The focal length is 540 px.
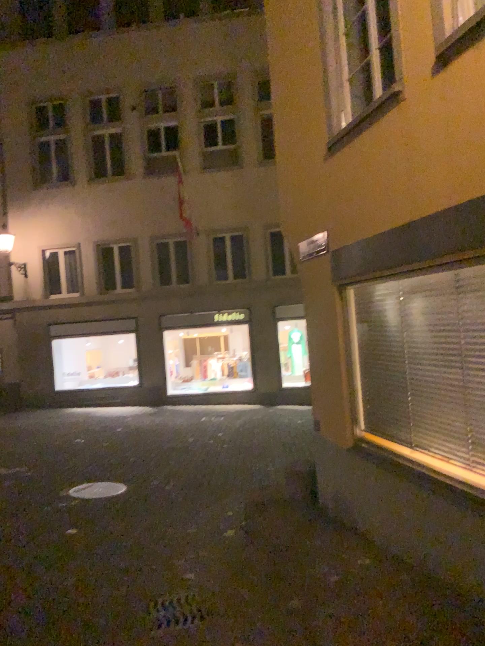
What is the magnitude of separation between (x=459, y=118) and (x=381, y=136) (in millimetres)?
865

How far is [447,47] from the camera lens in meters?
3.10

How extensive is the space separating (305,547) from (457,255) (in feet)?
8.97

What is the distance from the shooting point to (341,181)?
4551mm

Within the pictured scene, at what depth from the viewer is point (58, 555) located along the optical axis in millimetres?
4688

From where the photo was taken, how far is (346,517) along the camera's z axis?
15.6 feet

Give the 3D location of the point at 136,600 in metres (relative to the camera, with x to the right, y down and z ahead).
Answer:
(-0.75, 2.04, 3.83)

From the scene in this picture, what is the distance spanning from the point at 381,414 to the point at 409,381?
0.59 m

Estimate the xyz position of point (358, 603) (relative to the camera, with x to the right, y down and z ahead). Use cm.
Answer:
(76, 187, 349)

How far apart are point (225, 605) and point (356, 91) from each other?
13.4ft

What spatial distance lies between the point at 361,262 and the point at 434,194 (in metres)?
1.09

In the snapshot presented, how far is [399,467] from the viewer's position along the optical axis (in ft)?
13.6

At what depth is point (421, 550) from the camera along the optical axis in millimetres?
3703

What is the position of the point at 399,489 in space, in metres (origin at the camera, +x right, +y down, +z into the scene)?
(1.17, 1.29, 3.99)

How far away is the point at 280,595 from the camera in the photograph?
12.1ft

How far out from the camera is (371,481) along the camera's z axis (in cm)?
432

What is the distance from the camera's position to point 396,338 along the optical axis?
167 inches
